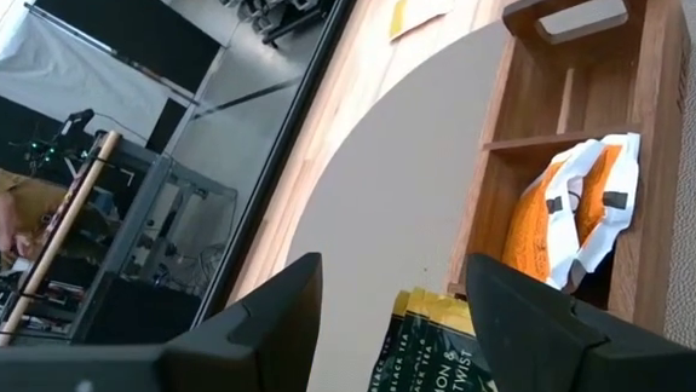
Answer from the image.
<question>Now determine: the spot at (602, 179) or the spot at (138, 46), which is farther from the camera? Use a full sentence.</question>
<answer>Out of the spot at (602, 179) and the spot at (138, 46), the one further from the camera is the spot at (138, 46).</answer>
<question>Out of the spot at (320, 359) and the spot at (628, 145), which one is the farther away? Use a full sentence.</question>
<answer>Of the pair the spot at (320, 359) and the spot at (628, 145), the one farther out is the spot at (320, 359).</answer>
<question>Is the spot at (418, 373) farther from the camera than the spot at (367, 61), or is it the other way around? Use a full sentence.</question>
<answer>Of the spot at (418, 373) and the spot at (367, 61), the more distant from the viewpoint is the spot at (367, 61).</answer>
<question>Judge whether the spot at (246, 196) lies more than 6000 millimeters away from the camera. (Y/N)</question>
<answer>N</answer>
